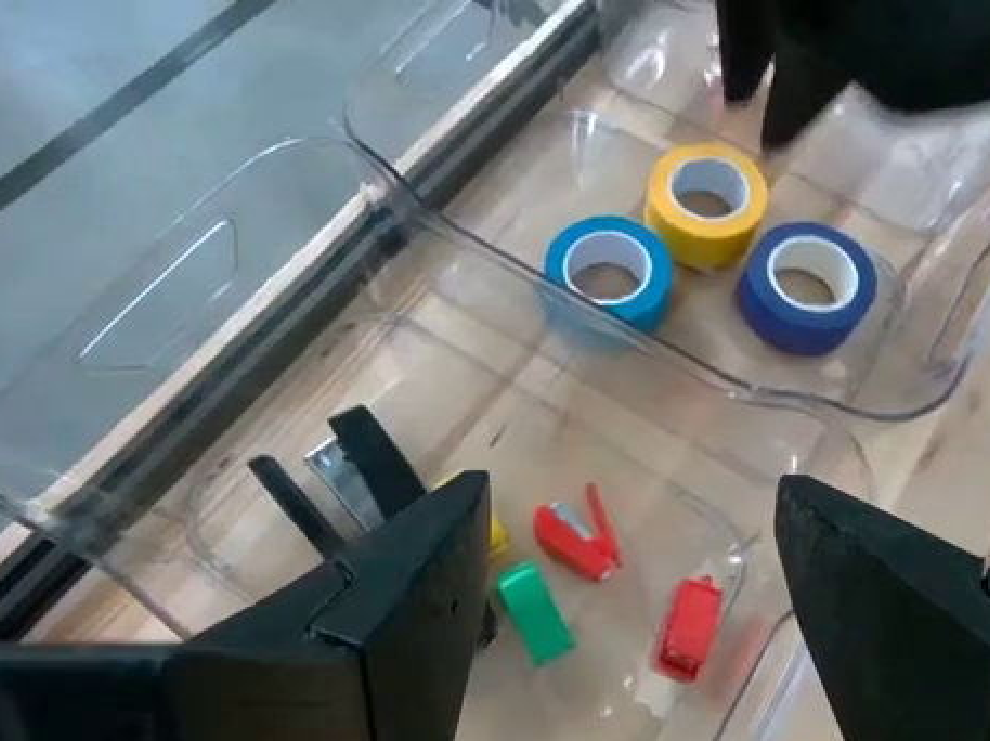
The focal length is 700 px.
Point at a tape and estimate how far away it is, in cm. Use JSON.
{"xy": [709, 170], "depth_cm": 37.6}
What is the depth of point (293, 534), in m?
0.316
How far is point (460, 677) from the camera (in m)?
0.093
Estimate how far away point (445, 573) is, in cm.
8.2
